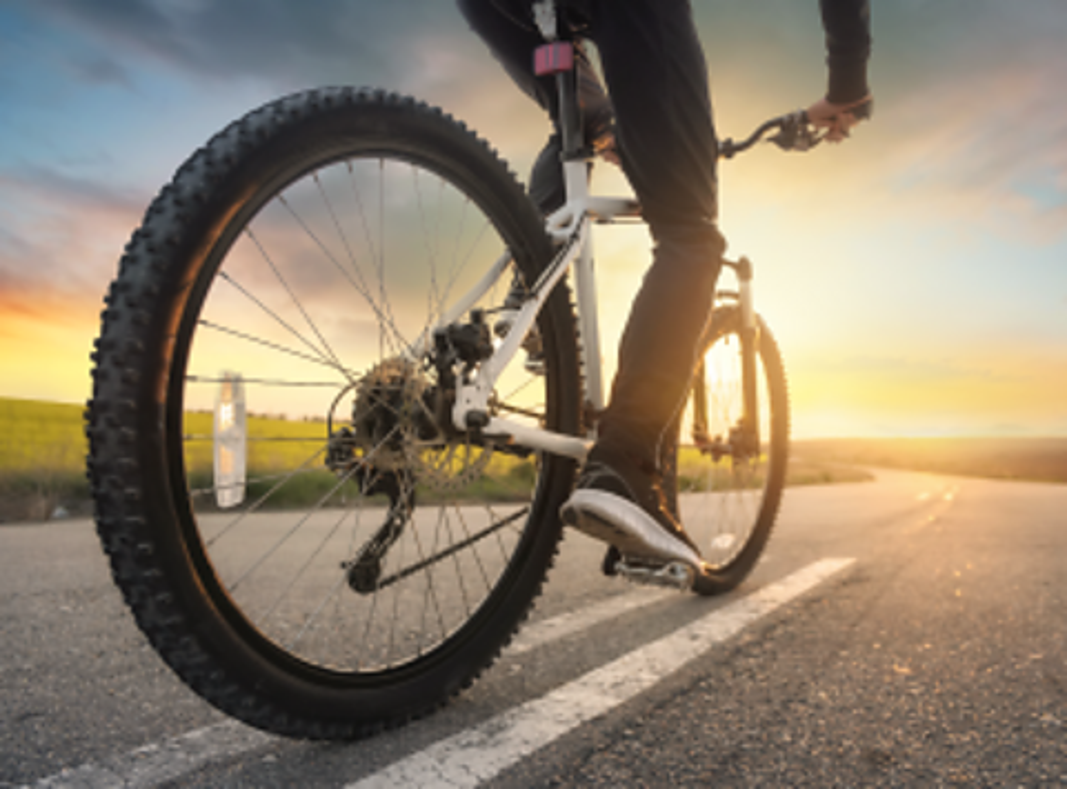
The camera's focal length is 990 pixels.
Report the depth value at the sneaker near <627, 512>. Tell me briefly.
About 4.9 feet from the camera.
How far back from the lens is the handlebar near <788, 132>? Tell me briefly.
Estimated at 6.7 feet.
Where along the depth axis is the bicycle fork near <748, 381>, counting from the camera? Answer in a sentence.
I'd say 7.6 feet.
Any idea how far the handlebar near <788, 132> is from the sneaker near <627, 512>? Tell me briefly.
Looks like 3.2 feet.
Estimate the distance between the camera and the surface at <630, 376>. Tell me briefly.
About 5.2 feet.
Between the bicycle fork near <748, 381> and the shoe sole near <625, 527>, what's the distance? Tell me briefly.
~3.1 feet
